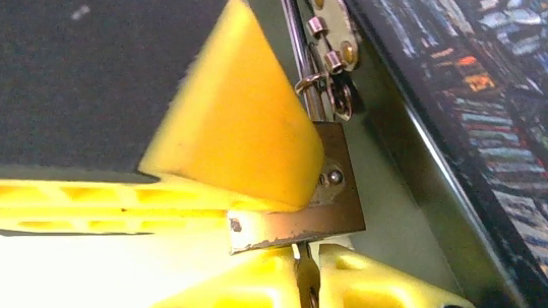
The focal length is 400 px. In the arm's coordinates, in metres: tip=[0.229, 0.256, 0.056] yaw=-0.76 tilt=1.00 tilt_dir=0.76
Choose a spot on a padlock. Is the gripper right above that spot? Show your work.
Padlock: pixel (345, 205)
Spot straight below the gripper: (309, 265)
Offset right in the image ≈ 0.007 m
Offset up in the image ≈ 0.010 m
Image right, in the arm's axes = (cos(yaw), sin(yaw)) = (cos(-0.76), sin(-0.76)) = (0.725, -0.689)
Image up, in the arm's axes = (-sin(yaw), cos(yaw)) = (0.689, 0.725)
Move = offset right * image right + offset up * image up = 0.007 * (0.725, -0.689) + 0.010 * (0.689, 0.725) = (0.012, 0.002) m
New position = tip + move = (0.229, 0.256) + (0.012, 0.002) = (0.241, 0.258) m
Distance to move = sqrt(0.012^2 + 0.002^2) = 0.012 m
Lined up (within 0.02 m)? 0.012 < 0.02, so yes
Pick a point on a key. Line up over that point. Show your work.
Key: pixel (303, 255)
Spot straight below the gripper: (309, 265)
Offset right in the image ≈ -0.001 m
Offset up in the image ≈ 0.000 m
Image right, in the arm's axes = (cos(yaw), sin(yaw)) = (cos(-0.76), sin(-0.76)) = (0.725, -0.689)
Image up, in the arm's axes = (-sin(yaw), cos(yaw)) = (0.689, 0.725)
Move = offset right * image right + offset up * image up = -0.001 * (0.725, -0.689) + 0.000 * (0.689, 0.725) = (-0.001, 0.001) m
New position = tip + move = (0.229, 0.256) + (-0.001, 0.001) = (0.228, 0.257) m
Distance to move = sqrt((-0.001)^2 + 0.001^2) = 0.001 m
Lined up to begin with (within 0.02 m)? 0.001 < 0.02, so yes
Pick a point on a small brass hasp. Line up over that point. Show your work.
Small brass hasp: pixel (335, 38)
Spot straight below the gripper: (309, 265)
Offset right in the image ≈ 0.005 m
Offset up in the image ≈ 0.044 m
Image right, in the arm's axes = (cos(yaw), sin(yaw)) = (cos(-0.76), sin(-0.76)) = (0.725, -0.689)
Image up, in the arm's axes = (-sin(yaw), cos(yaw)) = (0.689, 0.725)
Move = offset right * image right + offset up * image up = 0.005 * (0.725, -0.689) + 0.044 * (0.689, 0.725) = (0.034, 0.028) m
New position = tip + move = (0.229, 0.256) + (0.034, 0.028) = (0.263, 0.284) m
Distance to move = sqrt(0.034^2 + 0.028^2) = 0.044 m
Lined up to begin with (within 0.02 m)? 0.044 >= 0.02, so no
